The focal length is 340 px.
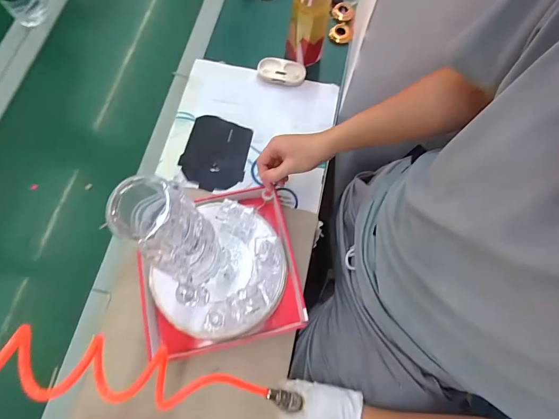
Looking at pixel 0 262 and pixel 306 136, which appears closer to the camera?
pixel 306 136

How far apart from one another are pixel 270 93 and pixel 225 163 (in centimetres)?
17.4

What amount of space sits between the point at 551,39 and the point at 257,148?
1.516 feet

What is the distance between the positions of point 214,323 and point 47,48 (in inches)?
31.01

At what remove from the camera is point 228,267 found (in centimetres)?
51.8

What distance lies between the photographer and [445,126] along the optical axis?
440mm

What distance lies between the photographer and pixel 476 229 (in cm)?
27.9

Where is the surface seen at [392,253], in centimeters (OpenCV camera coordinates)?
(13.9, 5.5, 41.4)

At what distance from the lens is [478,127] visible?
29.7cm

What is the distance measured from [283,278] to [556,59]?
42.1 centimetres

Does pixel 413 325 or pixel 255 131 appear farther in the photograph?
pixel 255 131

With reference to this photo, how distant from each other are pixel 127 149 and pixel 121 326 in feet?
2.292

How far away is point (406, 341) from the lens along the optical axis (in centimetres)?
46.7

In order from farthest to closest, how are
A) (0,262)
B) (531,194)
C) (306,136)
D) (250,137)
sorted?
1. (0,262)
2. (250,137)
3. (306,136)
4. (531,194)

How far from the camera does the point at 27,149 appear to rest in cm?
81.4

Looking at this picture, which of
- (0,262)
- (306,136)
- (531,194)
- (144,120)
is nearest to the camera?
(531,194)

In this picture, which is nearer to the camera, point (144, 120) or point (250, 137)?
point (250, 137)

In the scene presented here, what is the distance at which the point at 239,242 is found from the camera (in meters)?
0.537

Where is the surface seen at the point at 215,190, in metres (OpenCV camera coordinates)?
(-0.117, -0.035, 0.609)

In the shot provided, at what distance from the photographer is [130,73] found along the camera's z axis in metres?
1.161

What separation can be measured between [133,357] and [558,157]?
0.595 metres

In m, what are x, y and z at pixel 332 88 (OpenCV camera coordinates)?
(0.108, -0.250, 0.690)

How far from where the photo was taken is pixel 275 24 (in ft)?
2.680
